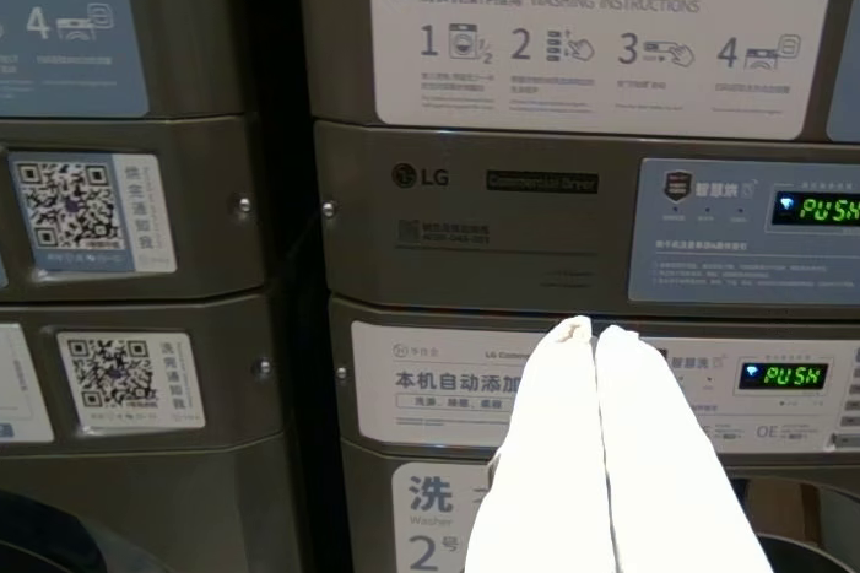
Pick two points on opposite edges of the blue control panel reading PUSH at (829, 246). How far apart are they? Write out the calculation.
Physical span: about 10.3 cm
Opposite edges: (828, 304), (832, 164)
Span in the image = sqrt((832 - 828)^2 + (304 - 164)^2) = 140 px
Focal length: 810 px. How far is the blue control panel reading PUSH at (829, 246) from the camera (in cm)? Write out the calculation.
Distance = focal length * physical span / span in the image = 810 * 10.3 / 140 = 59.6 cm
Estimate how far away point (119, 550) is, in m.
0.715
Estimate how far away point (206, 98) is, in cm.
54.5
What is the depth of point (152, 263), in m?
0.583
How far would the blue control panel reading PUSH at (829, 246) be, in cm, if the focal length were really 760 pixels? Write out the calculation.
Distance = focal length * physical span / span in the image = 760 * 10.3 / 140 = 55.9 cm
